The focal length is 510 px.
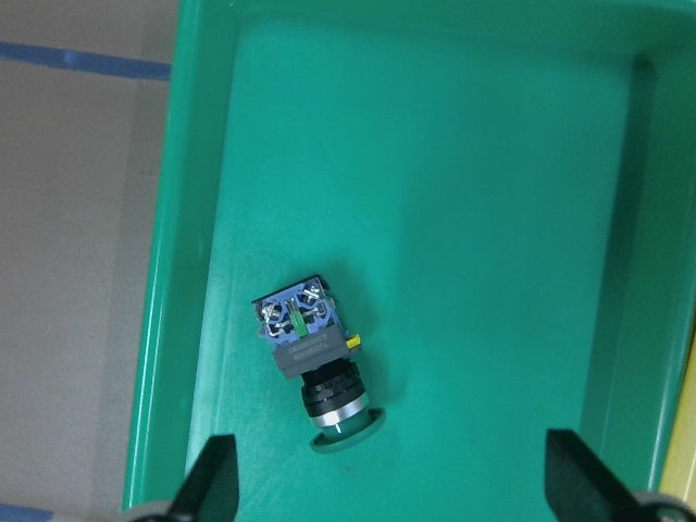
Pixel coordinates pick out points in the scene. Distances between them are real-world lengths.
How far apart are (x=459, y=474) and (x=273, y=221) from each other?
0.159 m

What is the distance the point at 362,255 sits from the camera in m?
0.253

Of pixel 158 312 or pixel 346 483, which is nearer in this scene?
pixel 158 312

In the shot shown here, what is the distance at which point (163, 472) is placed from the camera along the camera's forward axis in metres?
0.245

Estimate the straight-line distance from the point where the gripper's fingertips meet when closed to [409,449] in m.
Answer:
0.106

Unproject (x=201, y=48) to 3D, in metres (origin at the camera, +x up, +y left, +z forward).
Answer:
(0.096, 0.067, 0.227)

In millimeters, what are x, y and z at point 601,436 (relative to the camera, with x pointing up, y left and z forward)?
(-88, -127, 254)

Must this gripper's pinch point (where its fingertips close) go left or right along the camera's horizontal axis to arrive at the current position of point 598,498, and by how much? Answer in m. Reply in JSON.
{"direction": "right", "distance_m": 0.044}

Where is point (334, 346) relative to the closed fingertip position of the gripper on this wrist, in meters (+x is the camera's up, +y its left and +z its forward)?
(0.019, 0.019, 0.066)

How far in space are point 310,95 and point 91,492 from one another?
0.761 feet

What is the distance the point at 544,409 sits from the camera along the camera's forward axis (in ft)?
0.839

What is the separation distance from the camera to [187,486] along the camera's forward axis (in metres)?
0.116

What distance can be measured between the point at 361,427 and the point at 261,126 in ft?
0.498

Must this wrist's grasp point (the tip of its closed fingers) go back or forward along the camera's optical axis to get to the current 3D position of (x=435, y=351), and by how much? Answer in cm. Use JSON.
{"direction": "forward", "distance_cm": 9.5}

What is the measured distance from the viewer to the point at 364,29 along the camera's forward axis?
0.247 meters

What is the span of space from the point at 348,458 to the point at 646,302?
165mm

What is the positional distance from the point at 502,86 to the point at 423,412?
0.167 m

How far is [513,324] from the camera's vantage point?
0.832 feet

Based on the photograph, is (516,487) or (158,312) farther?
(516,487)

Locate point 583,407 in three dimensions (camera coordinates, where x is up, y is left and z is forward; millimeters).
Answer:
(-74, -118, 255)

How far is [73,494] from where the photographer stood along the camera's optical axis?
0.856 ft

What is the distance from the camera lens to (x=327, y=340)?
0.742 feet

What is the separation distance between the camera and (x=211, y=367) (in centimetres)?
25.5

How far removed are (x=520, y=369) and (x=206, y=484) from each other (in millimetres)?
182
